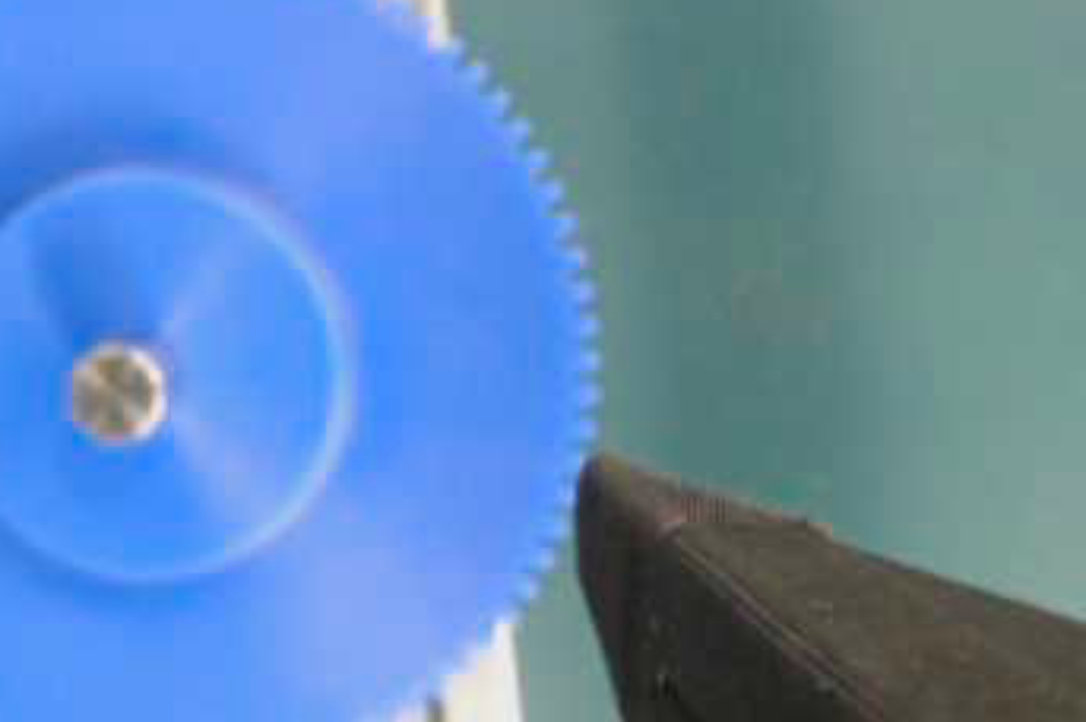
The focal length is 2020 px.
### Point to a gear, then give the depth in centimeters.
[166, 359], 25 centimetres

